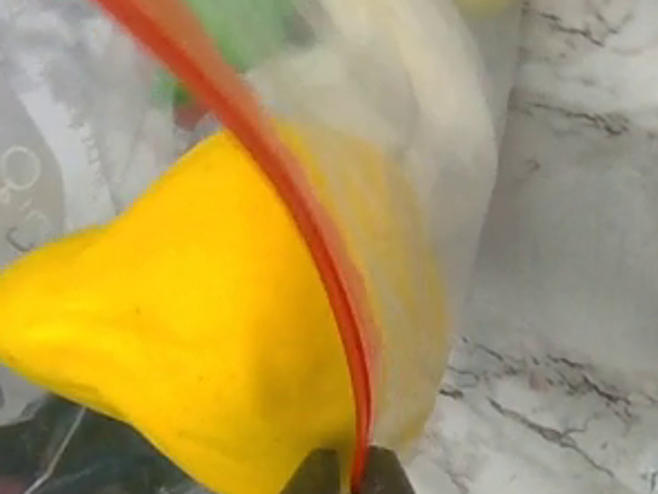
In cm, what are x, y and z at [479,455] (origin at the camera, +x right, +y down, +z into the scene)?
(5.0, 7.0, 28.5)

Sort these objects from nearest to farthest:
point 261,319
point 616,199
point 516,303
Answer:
1. point 261,319
2. point 616,199
3. point 516,303

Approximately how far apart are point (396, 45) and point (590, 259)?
0.097 meters

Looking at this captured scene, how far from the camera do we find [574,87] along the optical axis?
26.7cm

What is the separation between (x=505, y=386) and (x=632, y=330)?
0.047m

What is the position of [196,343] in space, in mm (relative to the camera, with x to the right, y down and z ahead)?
(-21, 16, 143)

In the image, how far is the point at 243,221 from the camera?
5.75 inches

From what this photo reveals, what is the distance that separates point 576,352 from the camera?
263 mm

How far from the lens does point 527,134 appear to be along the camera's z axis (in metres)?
0.277

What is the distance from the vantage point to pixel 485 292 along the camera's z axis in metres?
0.285

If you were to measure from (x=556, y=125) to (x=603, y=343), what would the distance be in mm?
68

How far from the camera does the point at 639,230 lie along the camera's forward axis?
25.2 cm

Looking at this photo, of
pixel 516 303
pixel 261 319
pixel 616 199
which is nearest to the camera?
pixel 261 319

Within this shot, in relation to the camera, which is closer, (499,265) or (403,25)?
(403,25)

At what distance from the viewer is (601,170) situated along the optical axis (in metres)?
0.260

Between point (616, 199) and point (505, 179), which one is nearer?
point (616, 199)

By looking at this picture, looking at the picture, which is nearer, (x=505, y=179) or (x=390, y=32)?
(x=390, y=32)

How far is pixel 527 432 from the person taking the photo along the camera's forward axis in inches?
10.76

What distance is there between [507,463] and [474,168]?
11.2cm

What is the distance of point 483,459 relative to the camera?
284 millimetres

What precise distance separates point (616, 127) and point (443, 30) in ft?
0.247

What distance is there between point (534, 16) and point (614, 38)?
1.12 inches

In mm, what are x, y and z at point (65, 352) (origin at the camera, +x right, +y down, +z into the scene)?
(-46, 19, 155)
